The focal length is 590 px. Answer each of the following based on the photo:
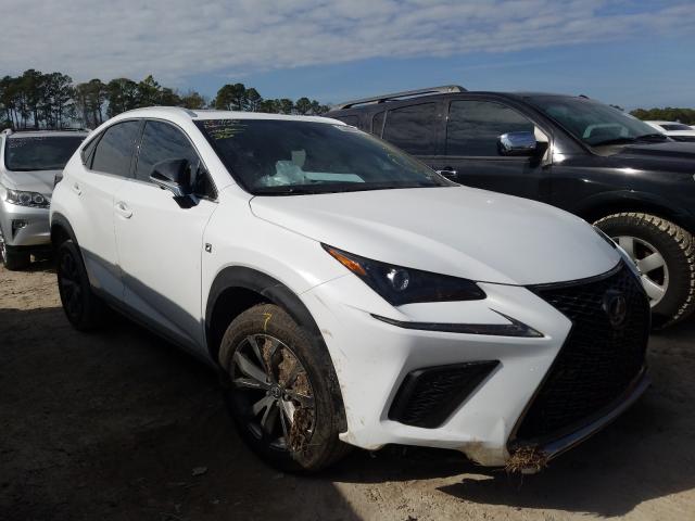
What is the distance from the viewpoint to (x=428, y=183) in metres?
3.53

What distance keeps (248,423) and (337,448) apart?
0.60 metres

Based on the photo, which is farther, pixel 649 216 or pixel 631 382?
pixel 649 216

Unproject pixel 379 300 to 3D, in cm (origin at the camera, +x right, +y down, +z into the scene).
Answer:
(12, 14, 213)

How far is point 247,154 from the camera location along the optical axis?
3174 millimetres

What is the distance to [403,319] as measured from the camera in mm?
2082

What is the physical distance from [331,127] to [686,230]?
244 centimetres

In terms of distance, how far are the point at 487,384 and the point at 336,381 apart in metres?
0.56

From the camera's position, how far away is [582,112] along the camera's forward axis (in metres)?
4.93

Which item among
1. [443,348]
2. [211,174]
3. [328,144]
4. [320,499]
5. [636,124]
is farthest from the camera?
[636,124]

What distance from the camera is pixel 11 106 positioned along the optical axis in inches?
1647

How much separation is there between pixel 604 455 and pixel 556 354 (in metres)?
0.98

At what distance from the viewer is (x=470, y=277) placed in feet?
7.24

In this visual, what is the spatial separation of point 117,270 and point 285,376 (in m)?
1.80

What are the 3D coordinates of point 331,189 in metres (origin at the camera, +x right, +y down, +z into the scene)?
(-0.08, -0.37, 3.05)

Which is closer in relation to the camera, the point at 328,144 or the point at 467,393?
the point at 467,393

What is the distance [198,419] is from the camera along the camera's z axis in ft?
10.7

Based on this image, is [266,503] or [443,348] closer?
[443,348]

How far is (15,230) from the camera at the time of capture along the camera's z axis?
6.75 metres

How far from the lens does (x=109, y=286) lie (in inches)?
158

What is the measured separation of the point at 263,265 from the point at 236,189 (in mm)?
552

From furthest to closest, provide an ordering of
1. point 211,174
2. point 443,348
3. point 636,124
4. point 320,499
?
point 636,124 → point 211,174 → point 320,499 → point 443,348

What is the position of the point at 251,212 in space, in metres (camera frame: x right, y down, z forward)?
(-0.44, -0.22, 2.71)
